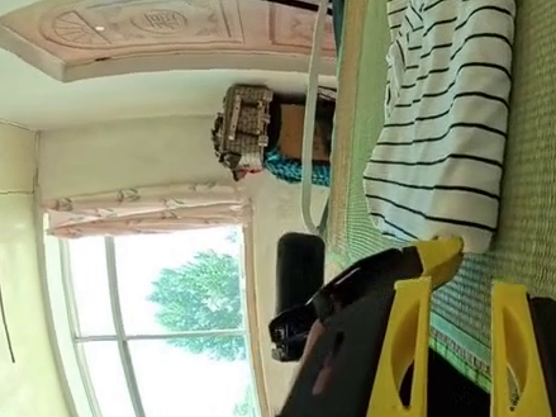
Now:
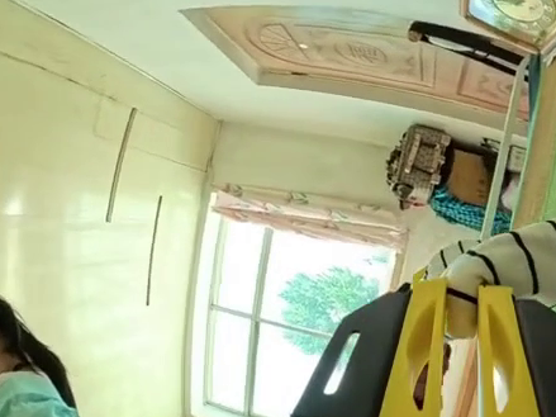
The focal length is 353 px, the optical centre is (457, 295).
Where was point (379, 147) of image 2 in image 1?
[200, 118]
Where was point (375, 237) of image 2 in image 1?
[217, 217]
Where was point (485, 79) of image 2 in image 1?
[297, 21]
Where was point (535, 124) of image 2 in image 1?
[341, 60]
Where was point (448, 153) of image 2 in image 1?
[274, 110]
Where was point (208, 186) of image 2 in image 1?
[38, 209]
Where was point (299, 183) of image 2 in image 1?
[127, 178]
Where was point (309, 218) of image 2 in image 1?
[145, 214]
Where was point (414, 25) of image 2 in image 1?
out of view
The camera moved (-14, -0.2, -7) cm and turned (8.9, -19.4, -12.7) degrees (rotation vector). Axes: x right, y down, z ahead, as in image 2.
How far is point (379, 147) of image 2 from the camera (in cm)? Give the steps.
Same point in image 1: (200, 118)
Lens distortion: too large to triangulate
Depth by eye ≈ 305.2 cm
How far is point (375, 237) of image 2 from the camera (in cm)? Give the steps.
Same point in image 1: (217, 217)
Lens distortion: too large to triangulate
Depth by eye ≈ 317.3 cm
